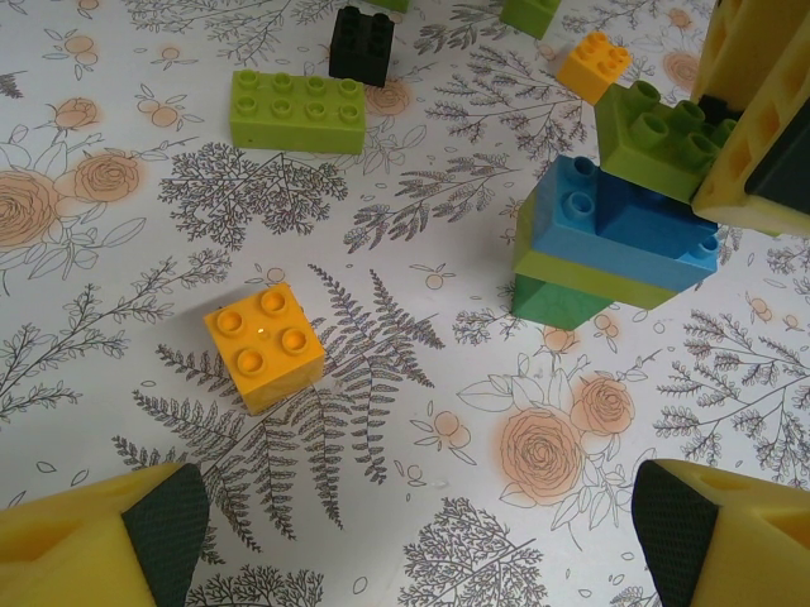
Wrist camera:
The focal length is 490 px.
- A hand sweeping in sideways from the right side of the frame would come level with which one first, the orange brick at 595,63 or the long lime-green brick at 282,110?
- The orange brick
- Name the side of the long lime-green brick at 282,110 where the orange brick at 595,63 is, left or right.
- Right
